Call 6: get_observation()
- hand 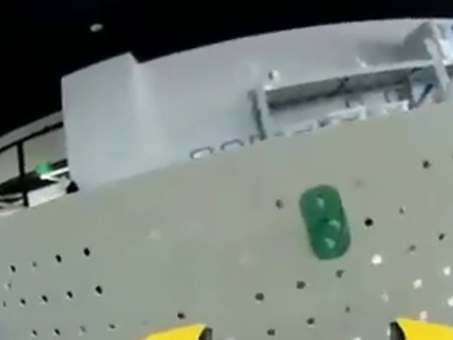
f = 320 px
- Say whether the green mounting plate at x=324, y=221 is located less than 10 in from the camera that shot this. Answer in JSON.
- {"answer": true}
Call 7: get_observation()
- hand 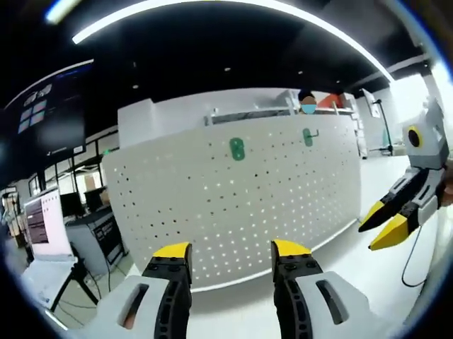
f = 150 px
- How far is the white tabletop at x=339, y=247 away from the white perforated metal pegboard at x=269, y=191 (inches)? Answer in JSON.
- {"answer_in": 11.3}
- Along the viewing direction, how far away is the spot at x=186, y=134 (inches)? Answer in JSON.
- {"answer_in": 10.8}
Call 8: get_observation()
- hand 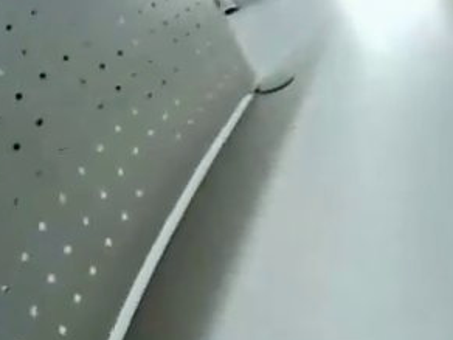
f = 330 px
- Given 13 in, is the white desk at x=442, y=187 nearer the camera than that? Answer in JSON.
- {"answer": true}
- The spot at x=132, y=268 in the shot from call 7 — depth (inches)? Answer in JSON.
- {"answer_in": 15.2}
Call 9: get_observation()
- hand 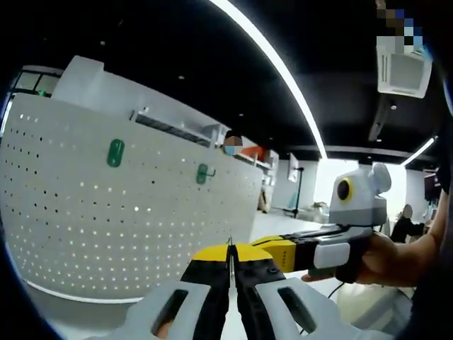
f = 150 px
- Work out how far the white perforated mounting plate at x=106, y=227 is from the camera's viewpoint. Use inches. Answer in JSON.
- {"answer_in": 6.9}
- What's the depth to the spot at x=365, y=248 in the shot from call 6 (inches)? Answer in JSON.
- {"answer_in": 7.1}
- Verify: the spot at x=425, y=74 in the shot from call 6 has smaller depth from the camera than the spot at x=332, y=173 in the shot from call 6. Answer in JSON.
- {"answer": false}
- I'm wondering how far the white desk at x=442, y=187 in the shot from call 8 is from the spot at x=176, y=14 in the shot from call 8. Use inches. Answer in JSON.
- {"answer_in": 12.6}
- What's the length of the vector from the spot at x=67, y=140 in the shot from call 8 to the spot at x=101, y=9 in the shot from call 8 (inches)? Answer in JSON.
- {"answer_in": 5.0}
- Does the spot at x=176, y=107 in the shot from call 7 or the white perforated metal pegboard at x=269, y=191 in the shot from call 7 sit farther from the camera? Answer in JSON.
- {"answer": "spot at x=176, y=107 in the shot from call 7"}
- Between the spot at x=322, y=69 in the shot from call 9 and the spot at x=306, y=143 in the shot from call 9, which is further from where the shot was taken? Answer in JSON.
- {"answer": "spot at x=306, y=143 in the shot from call 9"}
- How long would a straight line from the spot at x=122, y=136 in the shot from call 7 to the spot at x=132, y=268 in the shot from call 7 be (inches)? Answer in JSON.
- {"answer_in": 105.4}
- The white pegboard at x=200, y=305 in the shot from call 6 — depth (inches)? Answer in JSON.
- {"answer_in": 7.3}
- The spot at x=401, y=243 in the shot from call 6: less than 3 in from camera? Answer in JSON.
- {"answer": false}
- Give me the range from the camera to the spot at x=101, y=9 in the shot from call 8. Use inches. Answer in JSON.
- {"answer_in": 10.4}
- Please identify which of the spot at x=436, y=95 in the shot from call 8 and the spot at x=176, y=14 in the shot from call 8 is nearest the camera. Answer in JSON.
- {"answer": "spot at x=436, y=95 in the shot from call 8"}
